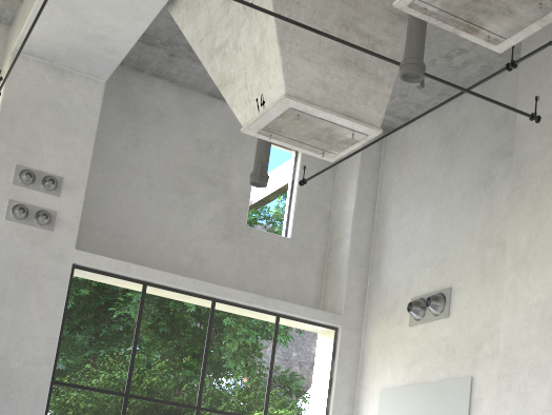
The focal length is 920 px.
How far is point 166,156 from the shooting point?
51.3ft

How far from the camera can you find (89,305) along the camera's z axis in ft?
106

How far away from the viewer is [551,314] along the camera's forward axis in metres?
10.8

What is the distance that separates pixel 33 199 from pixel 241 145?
4.07 m

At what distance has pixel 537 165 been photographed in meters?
11.8

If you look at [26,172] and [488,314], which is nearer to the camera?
[488,314]

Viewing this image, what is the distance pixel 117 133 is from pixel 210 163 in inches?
64.9

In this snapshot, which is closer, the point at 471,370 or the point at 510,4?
the point at 510,4

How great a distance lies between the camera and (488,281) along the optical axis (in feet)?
42.0

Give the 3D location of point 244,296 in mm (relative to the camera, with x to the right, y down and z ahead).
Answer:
(-502, 1423, 14735)

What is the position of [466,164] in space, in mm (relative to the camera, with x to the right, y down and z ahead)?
(2907, -642, 14143)

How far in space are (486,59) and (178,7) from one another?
184 inches

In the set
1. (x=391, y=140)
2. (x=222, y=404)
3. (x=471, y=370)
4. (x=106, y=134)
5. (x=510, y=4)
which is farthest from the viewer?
(x=222, y=404)

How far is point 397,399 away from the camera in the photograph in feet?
45.8

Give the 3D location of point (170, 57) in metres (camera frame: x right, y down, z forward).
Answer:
(-1.66, -2.35, 15.21)

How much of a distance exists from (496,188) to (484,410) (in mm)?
3232

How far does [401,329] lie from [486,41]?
695cm

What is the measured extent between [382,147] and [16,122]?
6336mm

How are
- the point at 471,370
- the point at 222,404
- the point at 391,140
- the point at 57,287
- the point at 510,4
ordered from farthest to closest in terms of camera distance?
the point at 222,404 > the point at 391,140 > the point at 57,287 > the point at 471,370 > the point at 510,4

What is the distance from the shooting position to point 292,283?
1610 centimetres

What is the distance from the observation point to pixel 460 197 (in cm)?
1405

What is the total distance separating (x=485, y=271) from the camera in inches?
510

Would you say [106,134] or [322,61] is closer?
[322,61]
